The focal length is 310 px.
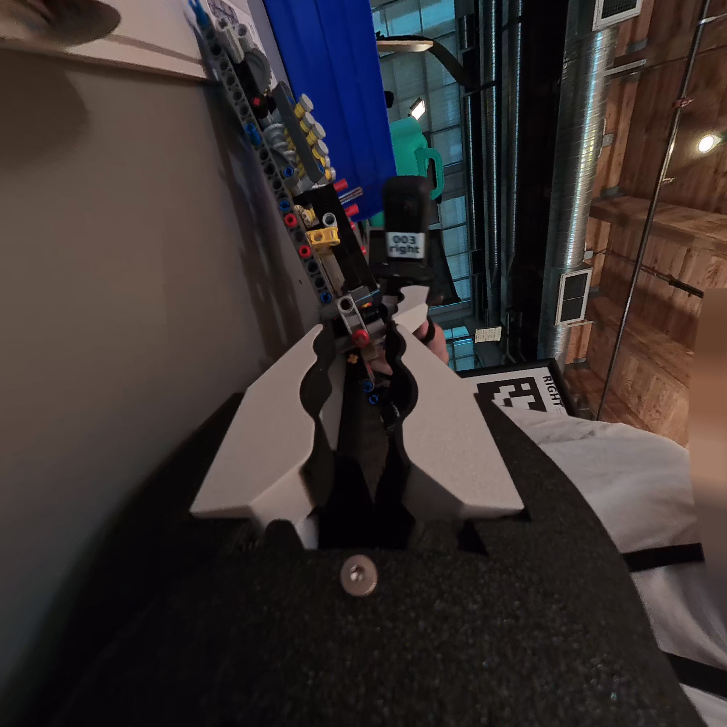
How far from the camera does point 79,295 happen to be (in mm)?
79

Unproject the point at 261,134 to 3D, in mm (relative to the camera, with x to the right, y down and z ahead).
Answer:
(-54, -121, 161)

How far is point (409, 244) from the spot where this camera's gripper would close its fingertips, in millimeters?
207

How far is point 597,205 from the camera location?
3.45 metres

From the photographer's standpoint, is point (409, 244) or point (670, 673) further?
point (409, 244)

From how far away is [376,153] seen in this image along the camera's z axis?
389 mm

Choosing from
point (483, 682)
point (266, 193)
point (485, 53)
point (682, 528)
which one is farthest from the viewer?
point (485, 53)

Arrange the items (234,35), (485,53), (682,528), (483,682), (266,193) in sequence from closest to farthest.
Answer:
(483,682) < (234,35) < (266,193) < (682,528) < (485,53)

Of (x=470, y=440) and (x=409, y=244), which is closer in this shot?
(x=470, y=440)

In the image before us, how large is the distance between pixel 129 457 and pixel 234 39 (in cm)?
19.9

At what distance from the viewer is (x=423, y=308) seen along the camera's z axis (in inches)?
9.86

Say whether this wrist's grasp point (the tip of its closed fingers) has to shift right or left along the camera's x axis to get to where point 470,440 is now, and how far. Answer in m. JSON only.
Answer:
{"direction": "right", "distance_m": 0.028}

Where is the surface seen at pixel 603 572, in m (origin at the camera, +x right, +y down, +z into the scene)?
(0.042, 0.037, 0.054)

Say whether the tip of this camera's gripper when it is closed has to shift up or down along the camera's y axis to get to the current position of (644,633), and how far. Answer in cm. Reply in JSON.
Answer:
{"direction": "down", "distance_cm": 5.6}

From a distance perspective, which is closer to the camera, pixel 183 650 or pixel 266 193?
pixel 183 650

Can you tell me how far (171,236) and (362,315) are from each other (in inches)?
3.22

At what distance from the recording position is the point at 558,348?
13.594ft

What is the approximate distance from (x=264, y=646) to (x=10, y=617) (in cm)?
5.4

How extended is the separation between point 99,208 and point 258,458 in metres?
0.09

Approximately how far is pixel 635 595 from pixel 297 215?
0.18 metres

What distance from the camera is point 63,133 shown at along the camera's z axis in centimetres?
8.3

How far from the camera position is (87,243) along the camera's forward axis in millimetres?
84

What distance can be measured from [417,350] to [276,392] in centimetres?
5.4

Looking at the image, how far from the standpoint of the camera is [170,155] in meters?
0.12

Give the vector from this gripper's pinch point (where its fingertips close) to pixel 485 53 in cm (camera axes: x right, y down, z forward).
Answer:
(189.9, -479.1, 457.6)

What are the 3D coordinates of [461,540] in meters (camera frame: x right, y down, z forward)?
(0.021, 0.037, 0.064)

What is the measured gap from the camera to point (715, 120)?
243.6cm
